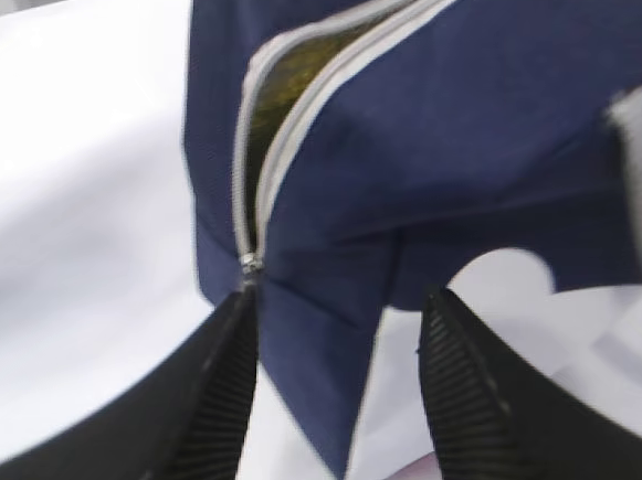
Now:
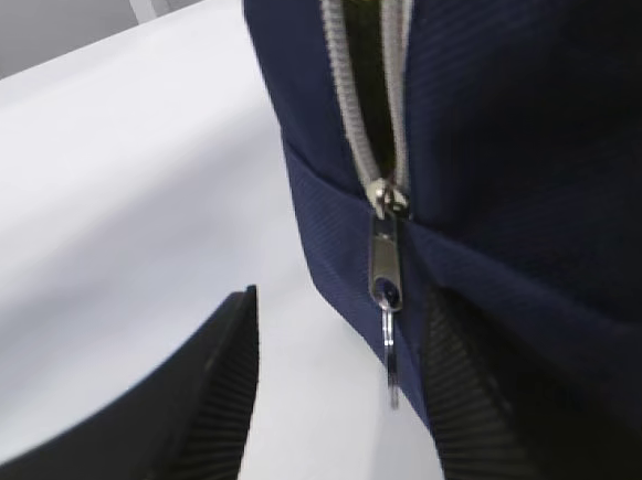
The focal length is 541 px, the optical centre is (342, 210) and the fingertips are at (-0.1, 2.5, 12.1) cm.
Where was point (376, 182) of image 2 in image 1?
[248, 254]
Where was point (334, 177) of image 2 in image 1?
[224, 244]
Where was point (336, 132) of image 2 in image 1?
[230, 223]
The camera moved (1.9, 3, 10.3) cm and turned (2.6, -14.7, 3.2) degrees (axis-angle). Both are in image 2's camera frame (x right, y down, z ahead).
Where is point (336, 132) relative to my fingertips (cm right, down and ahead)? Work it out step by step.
Match in image 1: (230, 223)
Lens distortion: small
Corrected for the turn = (230, 223) rotated by (-2.6, 14.7, -3.2) degrees = (372, 250)
Shift in y = 250 - 132 = 118 px
Pixels from centre = 250 - 210 = 40 px
Depth = (focal length * move down - pixels from centre * move ahead) / shift = (541 * 3 - 40 * 10.3) / 118 = (1623 - 412) / 118 = 1211 / 118 = 10.3 cm
Right of the camera = (x - centre x) * depth / focal length = (336 - 342) * 10.3 / 541 = -0.1 cm
Down from the camera = (y - centre y) * depth / focal length = (132 - 210) * 10.3 / 541 = -1.5 cm
From the fingertips = (right, down, depth) - fingertips = (-0.1, -1.5, 10.3) - (-0.1, 2.5, 12.1) = (0.0, -4.0, -1.8) cm
Between the fingers? no
